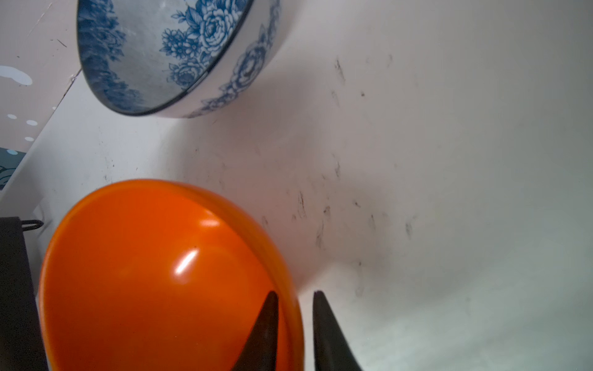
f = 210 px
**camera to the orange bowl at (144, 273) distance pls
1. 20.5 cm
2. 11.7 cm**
2.

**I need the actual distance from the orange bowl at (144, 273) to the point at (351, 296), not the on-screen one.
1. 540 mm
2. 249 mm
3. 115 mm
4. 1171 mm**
3.

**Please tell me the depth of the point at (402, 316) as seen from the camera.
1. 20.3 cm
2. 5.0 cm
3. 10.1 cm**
3.

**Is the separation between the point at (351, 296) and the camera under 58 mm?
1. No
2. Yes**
1.

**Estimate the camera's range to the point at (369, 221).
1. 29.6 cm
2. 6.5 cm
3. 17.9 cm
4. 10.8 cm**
4.

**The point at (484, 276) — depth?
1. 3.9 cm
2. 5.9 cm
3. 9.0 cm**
3.

